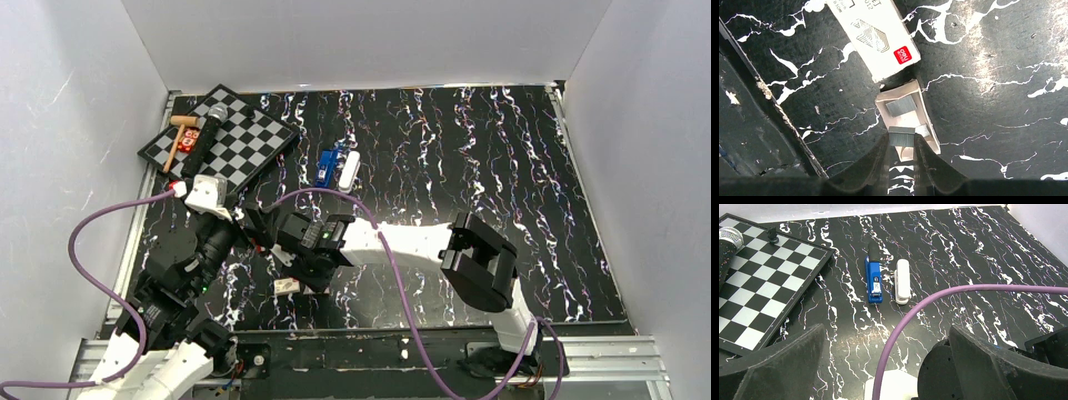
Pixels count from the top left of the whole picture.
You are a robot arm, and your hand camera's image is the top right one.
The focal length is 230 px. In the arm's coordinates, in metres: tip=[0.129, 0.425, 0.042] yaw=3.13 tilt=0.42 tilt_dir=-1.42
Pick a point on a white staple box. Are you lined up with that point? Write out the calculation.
White staple box: pixel (872, 23)
Where the gripper would land: (902, 139)
Gap right in the image ≈ -0.016 m
Gap up in the image ≈ 0.072 m
Image right, in the arm's axes = (cos(yaw), sin(yaw)) = (cos(3.13), sin(3.13)) = (-1.000, 0.012)
Image up, in the arm's axes = (-sin(yaw), cos(yaw)) = (-0.012, -1.000)
Move = gap right × image right + gap up × image up = -0.016 × (-1.000, 0.012) + 0.072 × (-0.012, -1.000) = (0.015, -0.072) m
Goal = tip + move = (0.129, 0.425) + (0.015, -0.072) = (0.144, 0.353) m
Length of the move = √(0.015² + (-0.072)²) = 0.074 m
Lined up (within 0.02 m)? 0.074 ≥ 0.02, so no
